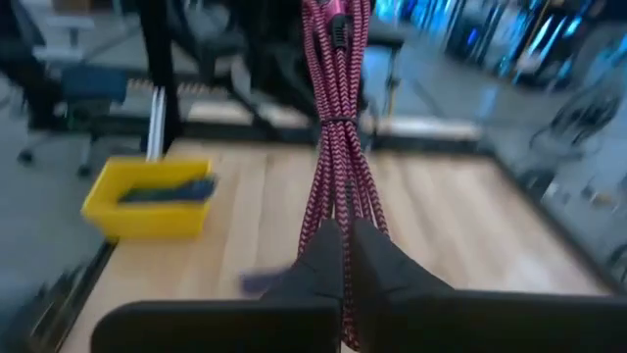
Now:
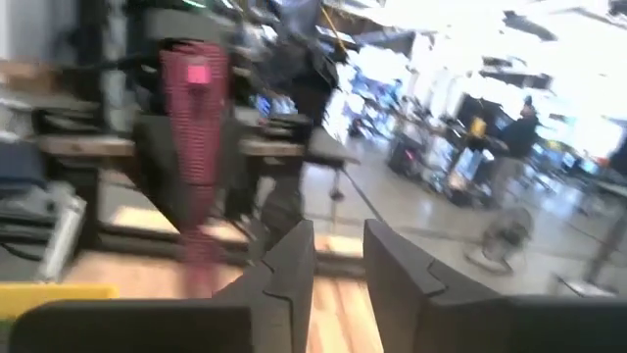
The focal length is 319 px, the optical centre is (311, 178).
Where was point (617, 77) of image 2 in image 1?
out of view
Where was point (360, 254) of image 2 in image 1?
[420, 133]
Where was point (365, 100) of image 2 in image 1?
out of view
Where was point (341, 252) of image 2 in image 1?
[403, 130]
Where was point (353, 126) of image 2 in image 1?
[404, 8]
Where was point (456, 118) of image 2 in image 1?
out of view
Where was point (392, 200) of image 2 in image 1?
[449, 90]
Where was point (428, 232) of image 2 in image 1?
[490, 121]
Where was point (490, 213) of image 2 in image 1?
[564, 96]
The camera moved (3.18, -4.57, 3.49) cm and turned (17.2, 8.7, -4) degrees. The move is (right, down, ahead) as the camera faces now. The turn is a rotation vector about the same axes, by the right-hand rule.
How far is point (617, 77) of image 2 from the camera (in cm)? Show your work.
Match in image 1: out of view, so can't triangulate
Depth ≈ 439.6 cm
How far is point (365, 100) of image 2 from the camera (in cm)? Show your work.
Match in image 1: out of view, so can't triangulate
Depth ≈ 532.5 cm
